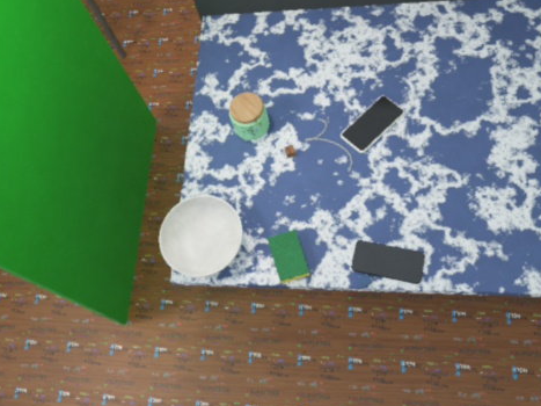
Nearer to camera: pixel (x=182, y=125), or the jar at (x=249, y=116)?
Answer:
That's the jar at (x=249, y=116).
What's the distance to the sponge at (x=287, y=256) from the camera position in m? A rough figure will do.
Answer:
It's 1.3m away.
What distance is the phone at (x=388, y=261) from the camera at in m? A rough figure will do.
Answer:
1.3m.
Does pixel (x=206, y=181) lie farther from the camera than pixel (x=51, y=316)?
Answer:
no
